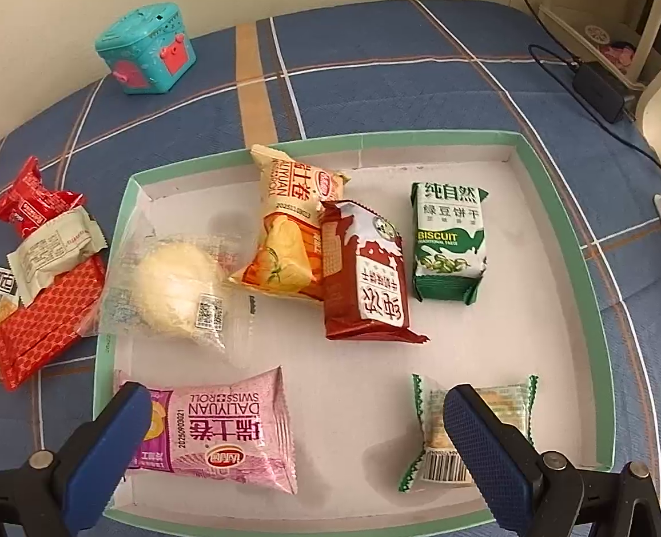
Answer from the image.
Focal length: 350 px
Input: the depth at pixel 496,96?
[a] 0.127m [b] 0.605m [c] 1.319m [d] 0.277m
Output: d
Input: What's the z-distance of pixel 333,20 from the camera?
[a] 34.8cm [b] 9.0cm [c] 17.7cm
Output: a
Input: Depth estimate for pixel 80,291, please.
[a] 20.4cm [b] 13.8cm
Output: a
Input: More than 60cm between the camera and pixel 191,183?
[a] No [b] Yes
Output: a
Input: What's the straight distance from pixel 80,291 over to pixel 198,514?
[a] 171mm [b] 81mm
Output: a
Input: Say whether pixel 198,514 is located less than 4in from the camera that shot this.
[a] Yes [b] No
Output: b
